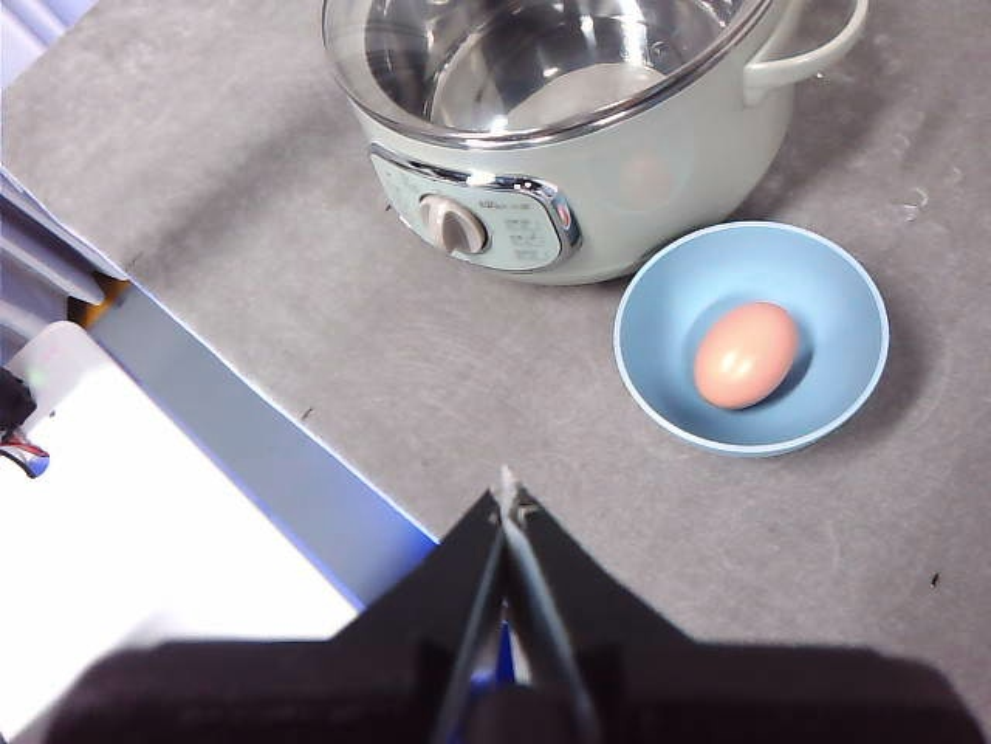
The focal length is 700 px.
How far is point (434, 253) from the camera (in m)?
0.470
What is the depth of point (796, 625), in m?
0.321
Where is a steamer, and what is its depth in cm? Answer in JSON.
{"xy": [620, 172], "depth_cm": 32.6}
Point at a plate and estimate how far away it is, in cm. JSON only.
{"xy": [666, 389], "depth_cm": 36.4}
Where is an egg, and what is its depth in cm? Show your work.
Pixel: (747, 354)
Endpoints: (704, 397), (787, 313)
Size in the image = √((787 - 704)² + (397 - 313)²) = 118 px
True size ≈ 5.7 cm
Depth = focal length · true size / size in the image = 700 · 5.7 / 118 = 33.8 cm
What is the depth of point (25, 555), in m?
0.459
